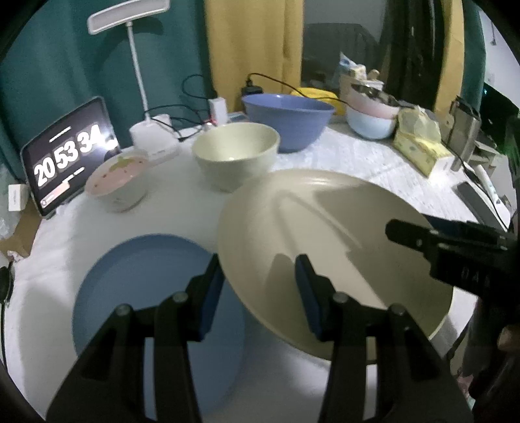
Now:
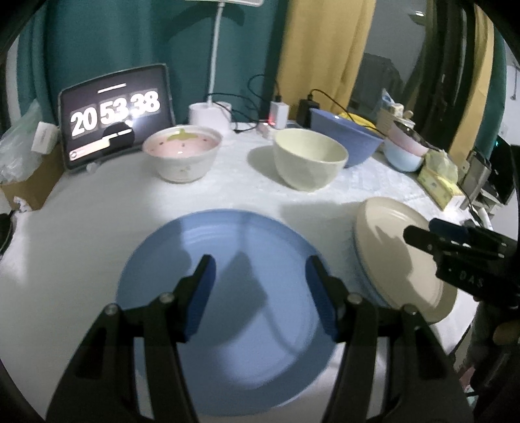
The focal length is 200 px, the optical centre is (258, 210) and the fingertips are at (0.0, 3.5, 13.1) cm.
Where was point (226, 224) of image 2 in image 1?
[151, 249]
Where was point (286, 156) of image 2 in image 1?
[203, 163]
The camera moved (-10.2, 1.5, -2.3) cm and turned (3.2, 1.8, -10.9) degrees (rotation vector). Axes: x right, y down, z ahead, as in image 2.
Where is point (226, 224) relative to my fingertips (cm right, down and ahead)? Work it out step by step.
Match in image 1: (151, 249)
Lens distortion: too large to triangulate
Depth ≈ 21.6 cm
Right of the camera = (x - centre x) × depth / focal length = (226 - 258) × 21.6 / 200 = -3.5 cm
Down from the camera = (y - centre y) × depth / focal length = (224 - 210) × 21.6 / 200 = 1.5 cm
From the fingertips = (right, down, depth) - fingertips = (-3.5, 1.5, 21.6) - (0.0, 3.5, 13.1) = (-3.5, -2.0, 8.5) cm
Would the fingertips close on that exact spot? no
